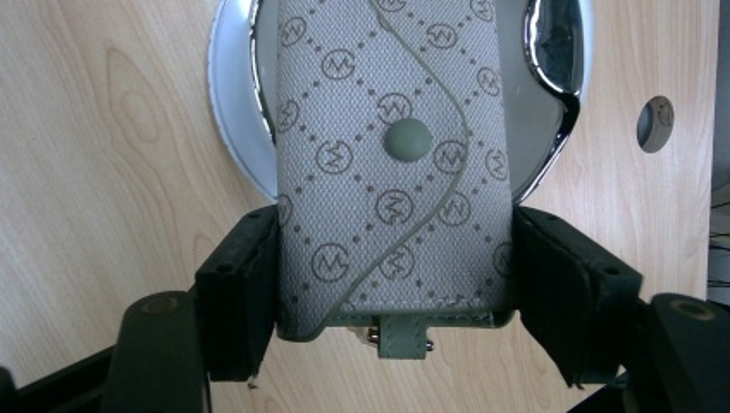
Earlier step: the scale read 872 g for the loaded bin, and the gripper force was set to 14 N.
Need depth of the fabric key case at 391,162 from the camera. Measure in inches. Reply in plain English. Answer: From where the picture was taken, the fabric key case at 391,162 is about 3.4 inches away.
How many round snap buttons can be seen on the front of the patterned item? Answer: There is one round snap button.
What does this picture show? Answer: It shows a black gripper holding a grey patterned pouch with a green button over a wooden table.
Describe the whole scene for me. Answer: A black two-fingered gripper holds a grey patterned pouch with green trim above a light wood-grain table. Behind the pouch is a rounded pale object with shiny, chrome-like edges. A round hole is visible in the table near the right side.
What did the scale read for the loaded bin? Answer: 872 g
